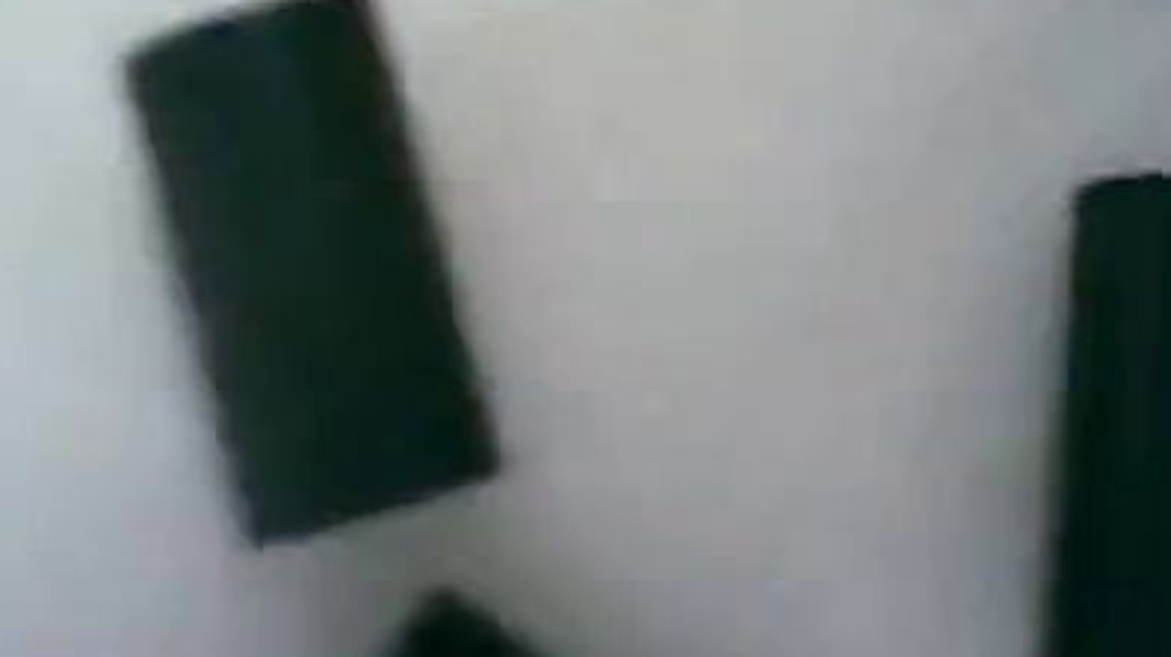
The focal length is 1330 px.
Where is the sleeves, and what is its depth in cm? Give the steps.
Position in the image: (311, 264)
Edges: (244, 12), (376, 513)
Size in pixels = √((376 - 244)² + (513 - 12)²) = 518 px
True size ≈ 7.6 cm
Depth = focal length × true size / size in pixels = 1330 × 7.6 / 518 = 19.5 cm
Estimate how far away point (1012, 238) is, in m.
0.236
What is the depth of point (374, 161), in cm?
20.1
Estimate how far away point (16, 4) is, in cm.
21.1
